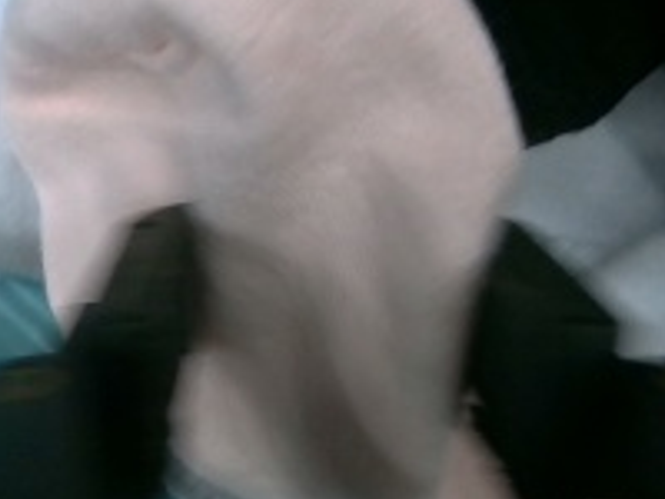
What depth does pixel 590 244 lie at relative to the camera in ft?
0.375

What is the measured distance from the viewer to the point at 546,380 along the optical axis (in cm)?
7.4

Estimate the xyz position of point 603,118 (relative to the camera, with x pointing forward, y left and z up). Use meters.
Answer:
(0.117, -0.042, 0.021)

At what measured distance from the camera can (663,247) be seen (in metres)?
0.110

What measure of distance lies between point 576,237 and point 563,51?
0.030 meters

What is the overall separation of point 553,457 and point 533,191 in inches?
1.99

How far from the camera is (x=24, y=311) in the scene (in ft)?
0.418

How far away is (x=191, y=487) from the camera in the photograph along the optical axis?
127 millimetres

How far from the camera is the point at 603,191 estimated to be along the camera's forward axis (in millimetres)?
117

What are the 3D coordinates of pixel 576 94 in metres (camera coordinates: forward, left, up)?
(0.101, -0.033, 0.021)

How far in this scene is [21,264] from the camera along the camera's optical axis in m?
0.117

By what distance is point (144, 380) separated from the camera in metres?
0.071

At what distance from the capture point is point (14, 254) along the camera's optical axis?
115 millimetres

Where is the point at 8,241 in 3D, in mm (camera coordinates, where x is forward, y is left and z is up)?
(112, 52, 1)
